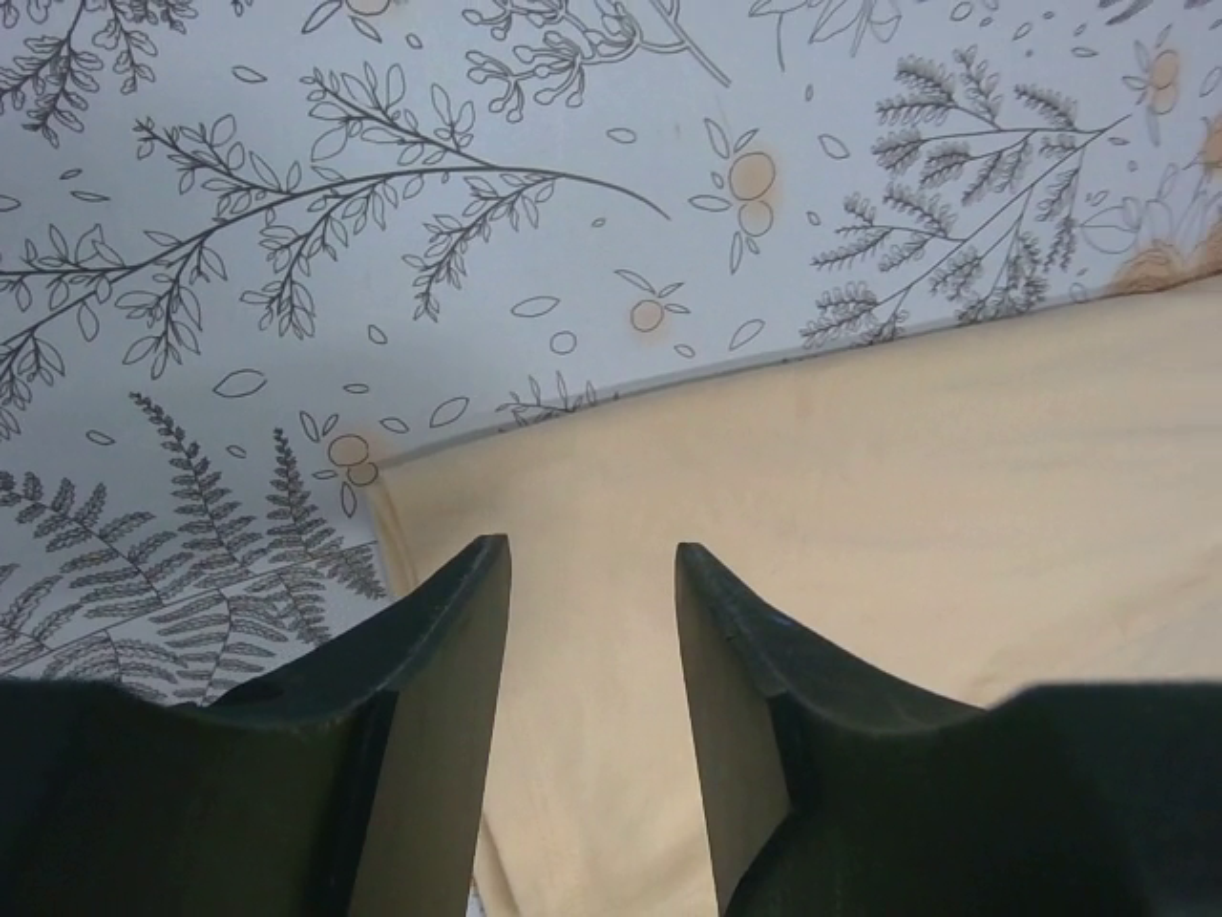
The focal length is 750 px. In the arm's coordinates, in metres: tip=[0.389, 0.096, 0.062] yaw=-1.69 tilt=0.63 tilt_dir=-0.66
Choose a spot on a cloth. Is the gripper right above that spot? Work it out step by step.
Cloth: at (982, 505)
Going straight down, the gripper lands at: (528, 479)
Offset right in the image ≈ 0.155 m
Offset up in the image ≈ -0.029 m
Image right, in the arm's axes = (cos(yaw), sin(yaw)) = (cos(-1.69), sin(-1.69)) = (-0.119, -0.993)
Image up, in the arm's axes = (-sin(yaw), cos(yaw)) = (0.993, -0.119)
Move = offset right · image right + offset up · image up = 0.155 · (-0.119, -0.993) + (-0.029) · (0.993, -0.119) = (-0.047, -0.150) m
Goal = tip + move = (0.389, 0.096) + (-0.047, -0.150) = (0.342, -0.054) m
Distance to move = √((-0.047)² + (-0.150)²) = 0.157 m
Lined up (within 0.02 m)? 0.157 ≥ 0.02, so no
